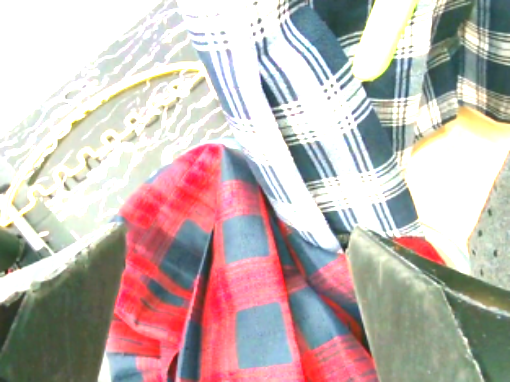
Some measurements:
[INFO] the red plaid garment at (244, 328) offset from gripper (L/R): right: 0.7 centimeters
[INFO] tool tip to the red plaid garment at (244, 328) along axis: 2.0 centimeters
